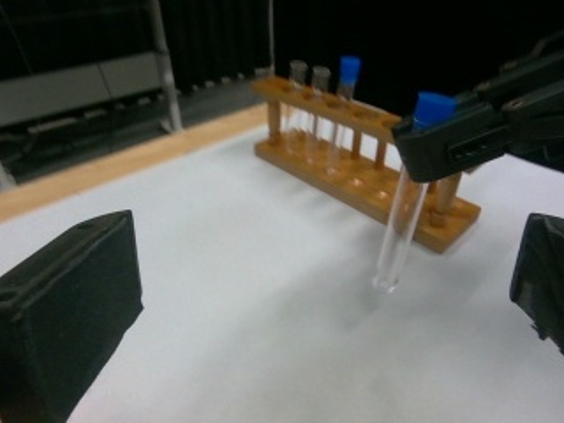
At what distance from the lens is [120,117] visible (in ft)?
6.750

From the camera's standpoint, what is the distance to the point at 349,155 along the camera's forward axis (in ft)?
1.377

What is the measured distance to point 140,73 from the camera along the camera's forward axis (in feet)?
5.537

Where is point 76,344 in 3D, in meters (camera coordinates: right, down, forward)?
(-0.035, 0.023, 0.066)

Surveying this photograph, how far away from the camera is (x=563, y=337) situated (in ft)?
0.229

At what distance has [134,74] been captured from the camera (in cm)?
167.7

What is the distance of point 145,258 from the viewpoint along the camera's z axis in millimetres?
315

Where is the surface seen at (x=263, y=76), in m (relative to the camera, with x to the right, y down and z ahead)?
(-0.126, -0.926, 2.623)

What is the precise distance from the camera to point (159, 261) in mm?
311

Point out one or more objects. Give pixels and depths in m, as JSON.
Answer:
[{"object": "blue-capped tube", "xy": [346, 83], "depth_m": 0.335}]

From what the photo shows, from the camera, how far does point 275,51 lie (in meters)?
1.511

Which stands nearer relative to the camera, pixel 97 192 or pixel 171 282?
pixel 171 282

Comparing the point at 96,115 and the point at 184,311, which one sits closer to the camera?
the point at 184,311

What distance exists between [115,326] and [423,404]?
0.656ft

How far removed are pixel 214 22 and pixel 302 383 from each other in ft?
7.853

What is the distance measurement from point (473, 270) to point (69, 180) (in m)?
0.435

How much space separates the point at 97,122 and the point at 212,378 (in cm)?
207.4

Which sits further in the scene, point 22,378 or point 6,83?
point 6,83
